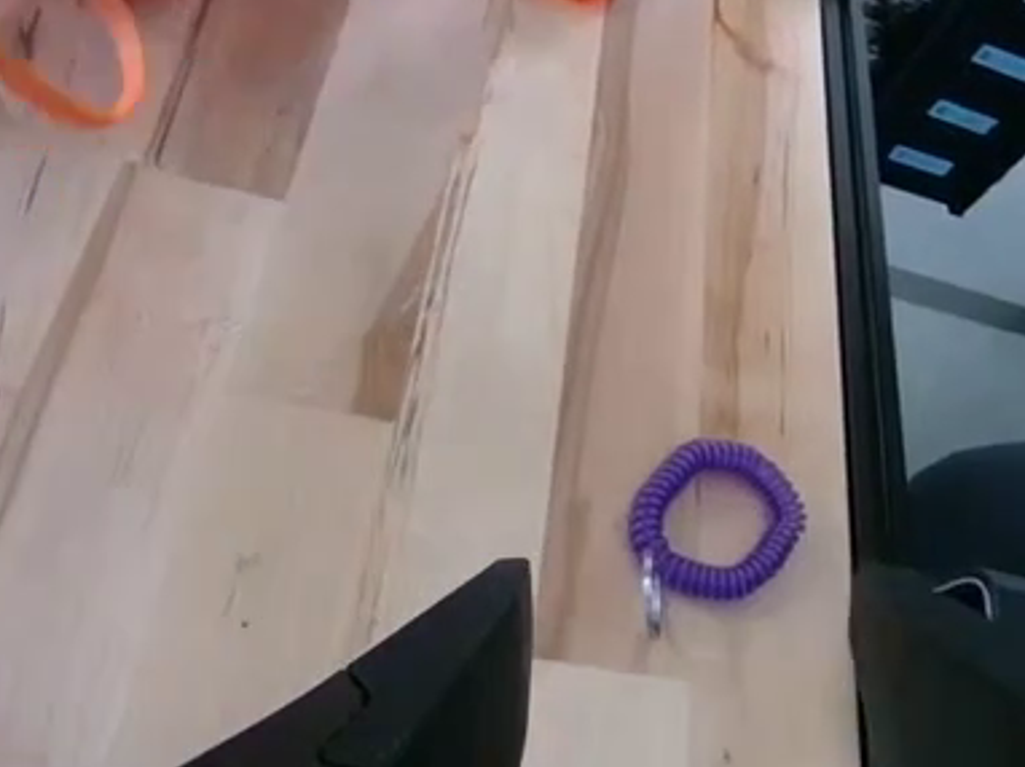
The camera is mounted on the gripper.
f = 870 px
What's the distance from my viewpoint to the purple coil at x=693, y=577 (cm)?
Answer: About 23.6 cm from the camera.
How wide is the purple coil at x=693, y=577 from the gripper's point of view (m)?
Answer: Close to 0.044 m.
